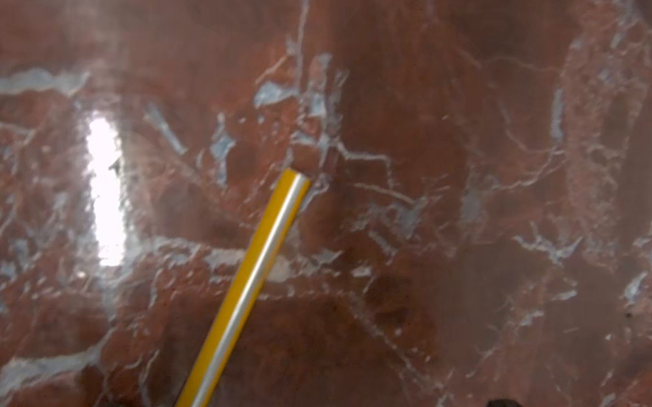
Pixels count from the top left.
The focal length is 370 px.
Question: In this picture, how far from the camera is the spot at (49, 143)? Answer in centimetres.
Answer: Around 8 centimetres.

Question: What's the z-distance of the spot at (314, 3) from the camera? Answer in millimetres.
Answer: Around 89 millimetres.

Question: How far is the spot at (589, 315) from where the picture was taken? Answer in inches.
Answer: Around 5 inches.

